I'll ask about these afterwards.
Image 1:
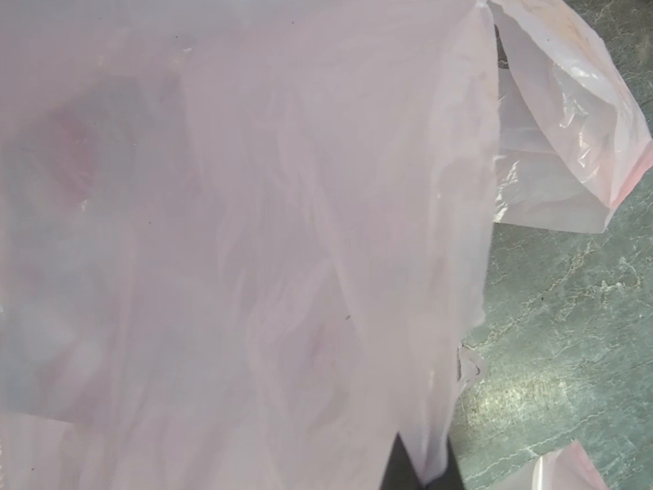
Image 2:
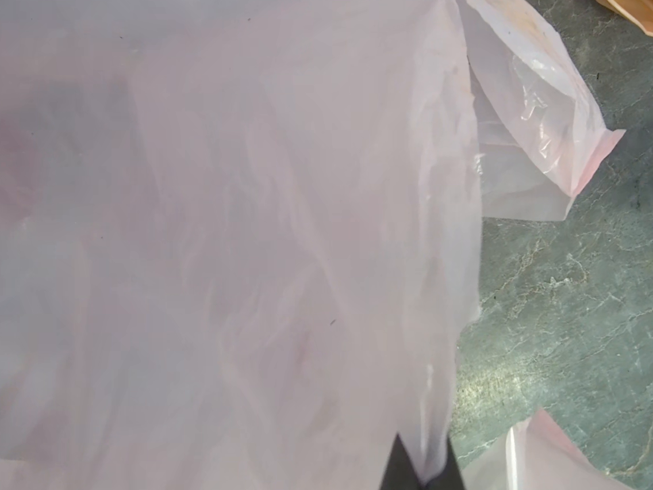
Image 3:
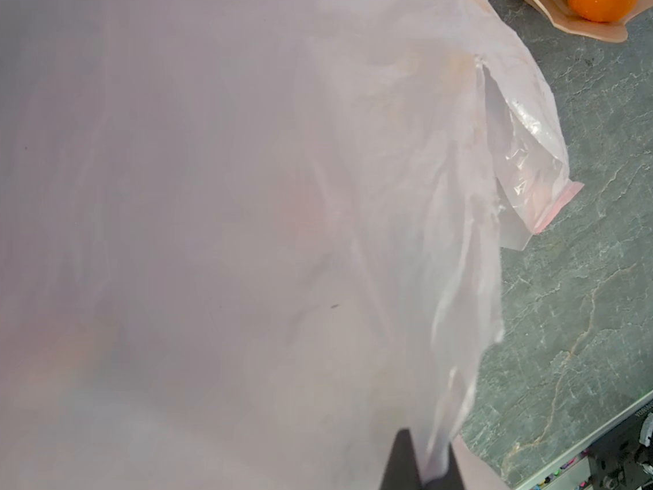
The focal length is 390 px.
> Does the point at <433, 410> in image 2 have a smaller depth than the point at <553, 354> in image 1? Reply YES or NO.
YES
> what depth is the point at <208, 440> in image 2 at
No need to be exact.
roughly 0.28 m
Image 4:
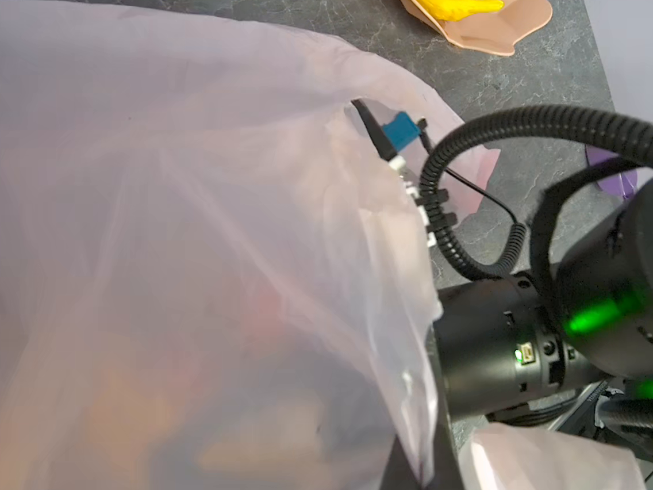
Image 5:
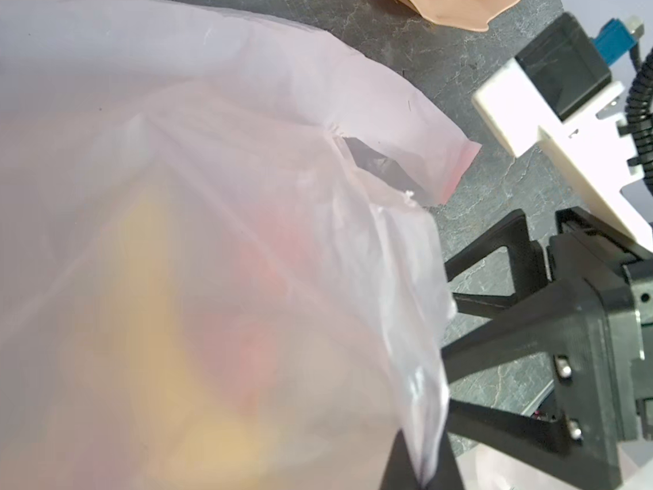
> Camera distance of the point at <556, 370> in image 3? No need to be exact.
roughly 0.35 m
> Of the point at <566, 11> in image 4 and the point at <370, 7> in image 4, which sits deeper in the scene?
the point at <566, 11> in image 4
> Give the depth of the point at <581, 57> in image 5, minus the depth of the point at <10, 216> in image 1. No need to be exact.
-0.18 m
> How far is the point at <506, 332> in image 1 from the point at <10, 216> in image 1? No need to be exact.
roughly 0.35 m
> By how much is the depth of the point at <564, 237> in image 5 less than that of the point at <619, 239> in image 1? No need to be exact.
0.14 m
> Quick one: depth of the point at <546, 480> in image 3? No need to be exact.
roughly 0.35 m
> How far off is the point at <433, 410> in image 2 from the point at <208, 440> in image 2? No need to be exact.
roughly 0.23 m
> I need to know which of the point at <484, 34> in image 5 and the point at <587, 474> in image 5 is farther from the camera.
the point at <484, 34> in image 5
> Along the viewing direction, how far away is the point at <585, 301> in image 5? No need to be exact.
roughly 0.11 m
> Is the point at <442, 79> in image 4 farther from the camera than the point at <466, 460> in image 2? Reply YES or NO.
YES
